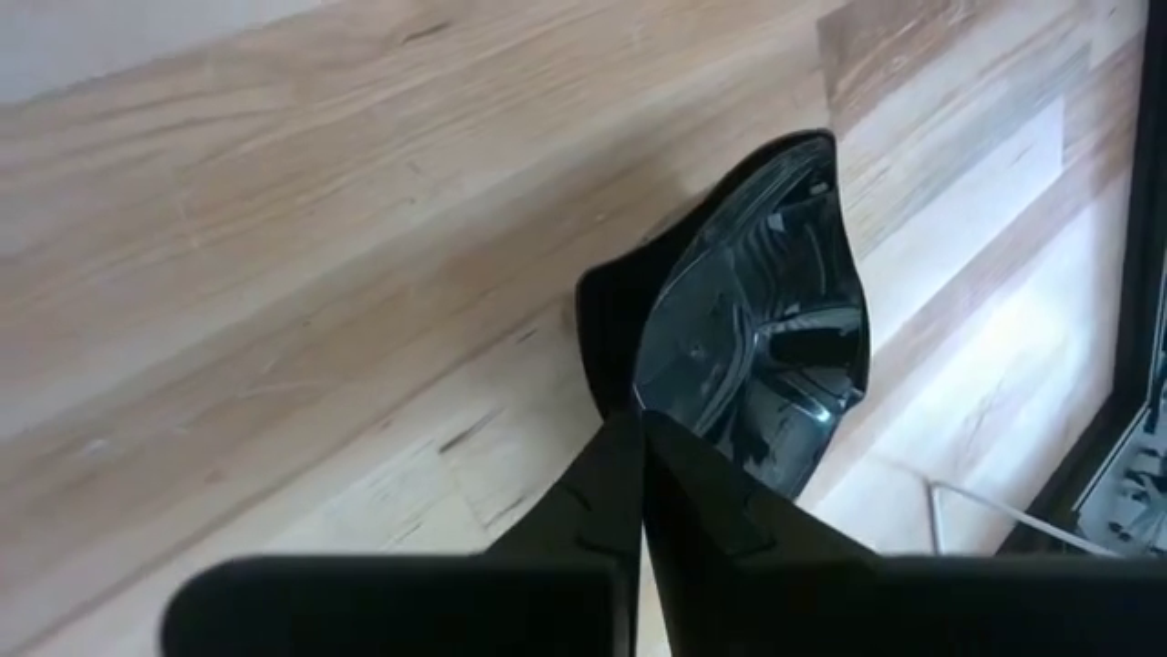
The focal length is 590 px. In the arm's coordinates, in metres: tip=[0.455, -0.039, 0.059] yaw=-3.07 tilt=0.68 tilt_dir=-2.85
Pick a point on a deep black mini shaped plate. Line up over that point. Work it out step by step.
Deep black mini shaped plate: pixel (722, 316)
Going straight down, the gripper lands at: (502, 370)
Error right in the picture ~ 0.030 m
Error up in the picture ~ 0.017 m
Picture right, in the arm's axes = (cos(yaw), sin(yaw)) = (cos(-3.07), sin(-3.07)) = (-0.997, -0.072)
Picture up, in the arm's axes = (-sin(yaw), cos(yaw)) = (0.072, -0.997)
Move = error right * picture right + error up * picture up = 0.030 * (-0.997, -0.072) + 0.017 * (0.072, -0.997) = (-0.029, -0.019) m
New position = tip + move = (0.455, -0.039) + (-0.029, -0.019) = (0.426, -0.058) m
Distance to move = sqrt((-0.029)**2 + (-0.019)**2) = 0.035 m
Already lined up (within 0.02 m)? 0.035 >= 0.02, so no
